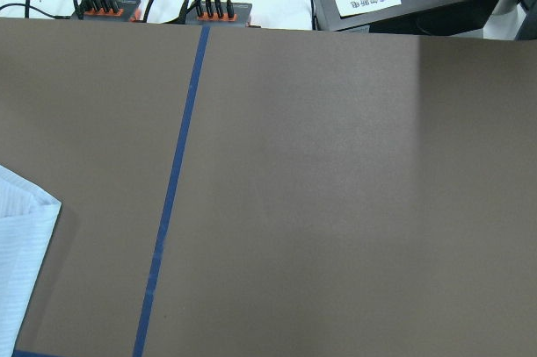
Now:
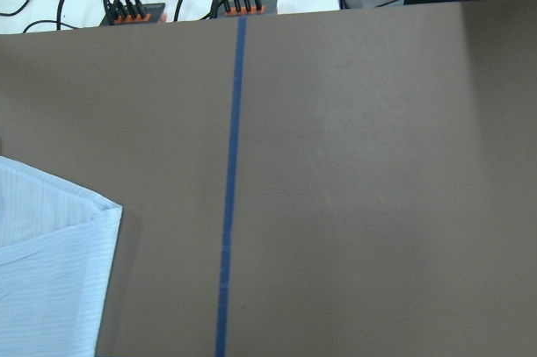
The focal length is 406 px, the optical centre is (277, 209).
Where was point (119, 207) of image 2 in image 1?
[58, 203]
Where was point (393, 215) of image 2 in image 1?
[323, 240]
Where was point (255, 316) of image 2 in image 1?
[176, 326]
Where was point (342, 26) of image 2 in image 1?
[303, 47]
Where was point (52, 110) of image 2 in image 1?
[6, 98]
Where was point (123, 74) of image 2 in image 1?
[81, 70]
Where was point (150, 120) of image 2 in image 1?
[101, 119]
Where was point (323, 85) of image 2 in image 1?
[275, 103]
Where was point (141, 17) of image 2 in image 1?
[114, 11]
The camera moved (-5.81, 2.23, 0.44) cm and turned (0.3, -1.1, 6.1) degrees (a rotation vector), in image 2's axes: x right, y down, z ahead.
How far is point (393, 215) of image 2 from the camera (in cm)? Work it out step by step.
Match in image 1: (323, 240)
Lens distortion: small
Without the rotation = (323, 240) rotated by (-0.3, 1.1, -6.1) degrees = (334, 237)
Shift in x = 334 - 393 = -59 px
Pixels from centre = 334 - 277 = 57 px
Depth = (focal length * move right - pixels from centre * move ahead) / shift = (406 * (-5.81) - 57 * 0.44) / (-59) = (-2358.86 - 25.08) / (-59) = -2383.94 / (-59) = 40.4 cm
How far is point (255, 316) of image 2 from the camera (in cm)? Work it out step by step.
Match in image 1: (176, 326)
Lens distortion: small
Without the rotation = (176, 326) rotated by (-0.3, 1.1, -6.1) degrees = (197, 337)
Shift in x = 197 - 255 = -58 px
Pixels from centre = 197 - 277 = -80 px
Depth = (focal length * move right - pixels from centre * move ahead) / shift = (406 * (-5.81) - (-80) * 0.44) / (-58) = (-2358.86 - (-35.2)) / (-58) = -2323.66 / (-58) = 40.1 cm
